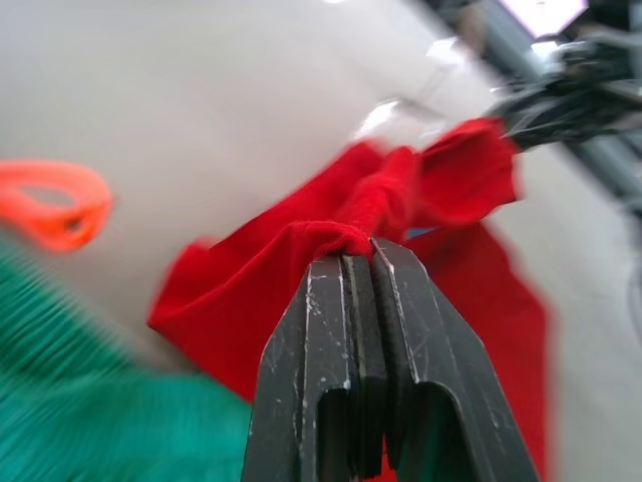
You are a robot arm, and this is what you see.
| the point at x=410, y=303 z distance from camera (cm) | 6.5 |
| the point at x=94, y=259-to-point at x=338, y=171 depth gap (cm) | 10.5 |
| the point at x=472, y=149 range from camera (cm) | 22.4 |
